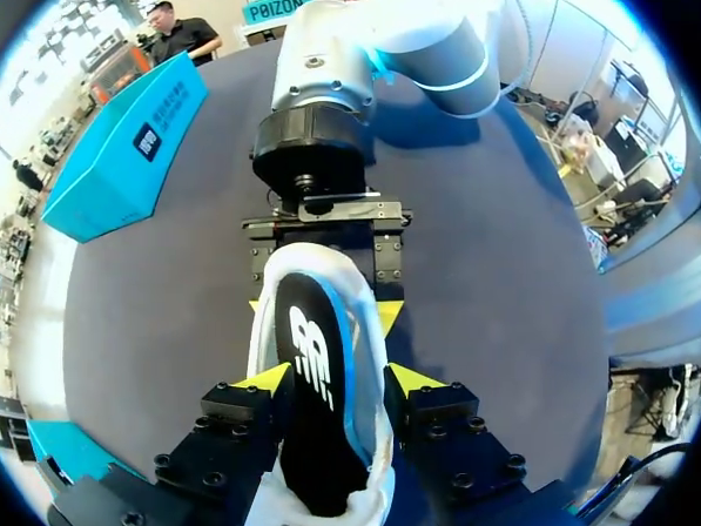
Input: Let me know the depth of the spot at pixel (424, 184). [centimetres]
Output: Depth: 27 cm.
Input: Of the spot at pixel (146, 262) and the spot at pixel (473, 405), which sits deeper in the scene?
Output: The spot at pixel (146, 262).
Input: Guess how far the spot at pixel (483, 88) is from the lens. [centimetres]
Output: Its depth is about 19 cm.
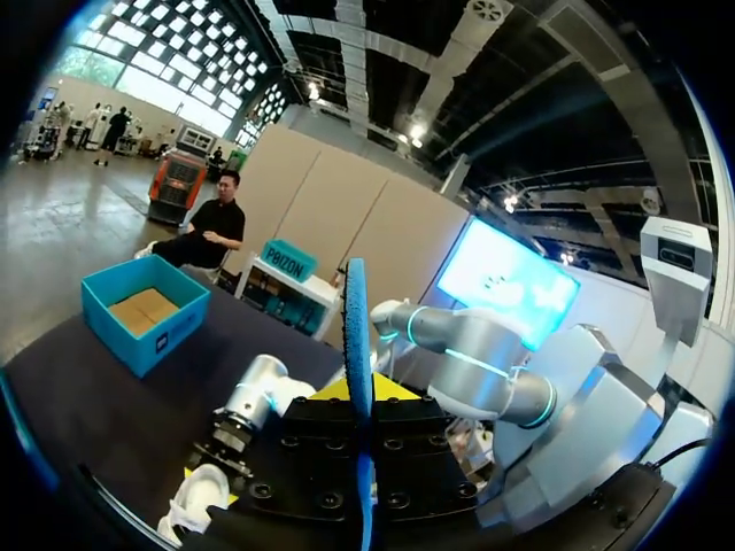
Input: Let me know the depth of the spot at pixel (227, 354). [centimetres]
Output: Depth: 68 cm.
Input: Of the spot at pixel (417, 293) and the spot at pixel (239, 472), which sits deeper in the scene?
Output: The spot at pixel (417, 293).
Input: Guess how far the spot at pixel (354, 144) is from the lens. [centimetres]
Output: Its depth is about 601 cm.
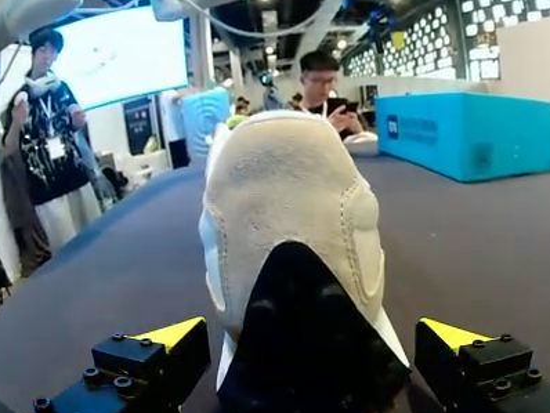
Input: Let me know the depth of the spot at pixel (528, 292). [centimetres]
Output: Depth: 14 cm.
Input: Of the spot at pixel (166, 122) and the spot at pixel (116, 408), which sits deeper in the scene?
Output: The spot at pixel (166, 122).
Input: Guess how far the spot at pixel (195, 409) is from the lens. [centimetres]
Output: Its depth is about 11 cm.
